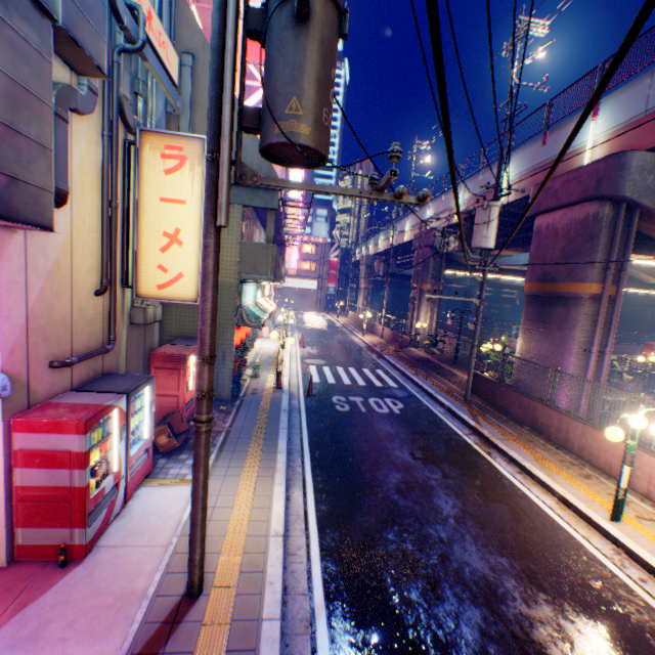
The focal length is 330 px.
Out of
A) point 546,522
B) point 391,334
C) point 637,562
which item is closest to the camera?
point 637,562

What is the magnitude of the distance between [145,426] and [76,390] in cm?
152

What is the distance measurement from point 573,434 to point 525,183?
473 inches

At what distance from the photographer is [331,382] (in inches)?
604

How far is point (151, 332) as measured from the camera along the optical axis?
8.58 meters

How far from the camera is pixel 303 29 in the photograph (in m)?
3.28

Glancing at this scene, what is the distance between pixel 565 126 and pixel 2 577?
20.4 metres

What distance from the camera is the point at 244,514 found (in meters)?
5.84

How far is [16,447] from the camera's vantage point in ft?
14.3

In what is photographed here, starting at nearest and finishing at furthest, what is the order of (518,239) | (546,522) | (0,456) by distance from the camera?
(0,456) → (546,522) → (518,239)

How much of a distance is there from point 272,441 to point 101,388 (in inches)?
171

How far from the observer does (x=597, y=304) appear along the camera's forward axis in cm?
1148

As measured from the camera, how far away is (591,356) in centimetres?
1137

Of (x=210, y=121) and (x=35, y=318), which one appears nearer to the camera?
(x=210, y=121)

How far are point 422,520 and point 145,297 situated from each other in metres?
7.21

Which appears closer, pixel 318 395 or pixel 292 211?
pixel 318 395

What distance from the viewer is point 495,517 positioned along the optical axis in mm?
6727

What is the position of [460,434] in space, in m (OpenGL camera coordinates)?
(4.33, -3.50, -10.71)

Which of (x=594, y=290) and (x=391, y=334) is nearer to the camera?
(x=594, y=290)

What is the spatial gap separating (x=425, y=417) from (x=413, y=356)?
10346 mm

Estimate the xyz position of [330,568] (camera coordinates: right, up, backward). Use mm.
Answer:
(40, -3783, -5141)

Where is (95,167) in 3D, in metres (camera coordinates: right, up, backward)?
(-4.04, 2.79, -5.70)

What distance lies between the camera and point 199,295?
6996 mm
